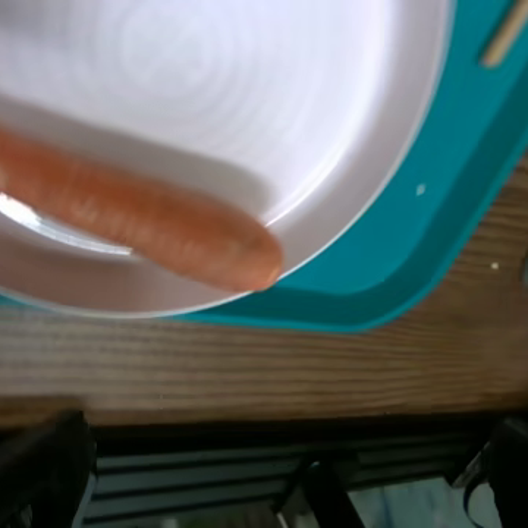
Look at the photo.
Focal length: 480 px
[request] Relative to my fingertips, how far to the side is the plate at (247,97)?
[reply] left: 0.6 inches
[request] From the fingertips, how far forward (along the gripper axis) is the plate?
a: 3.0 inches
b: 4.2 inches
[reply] b
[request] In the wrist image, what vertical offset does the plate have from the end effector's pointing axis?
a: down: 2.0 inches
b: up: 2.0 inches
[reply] b
